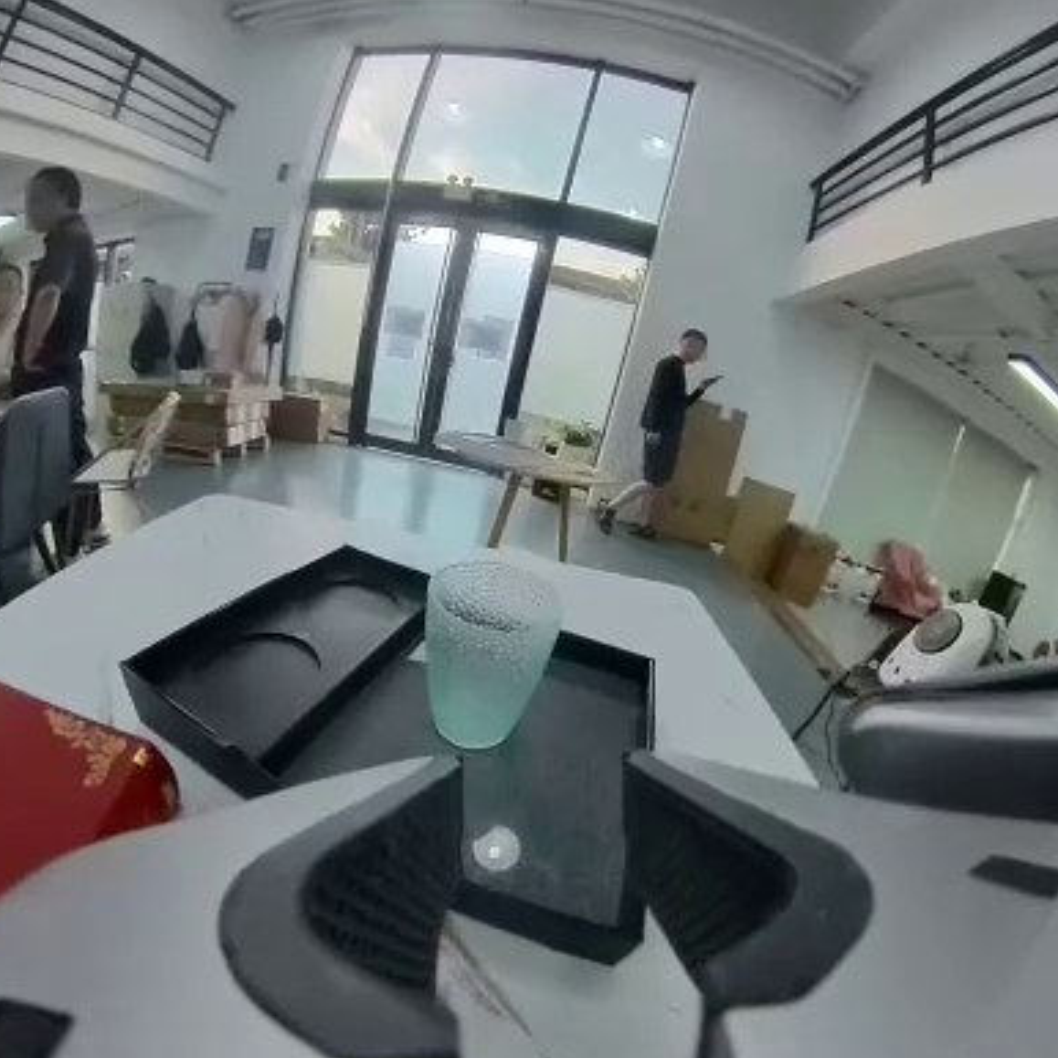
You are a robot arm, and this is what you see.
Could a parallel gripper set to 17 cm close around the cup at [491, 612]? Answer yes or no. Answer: yes
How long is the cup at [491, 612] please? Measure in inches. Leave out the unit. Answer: 4.4
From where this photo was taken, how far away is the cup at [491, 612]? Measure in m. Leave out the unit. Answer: 0.224
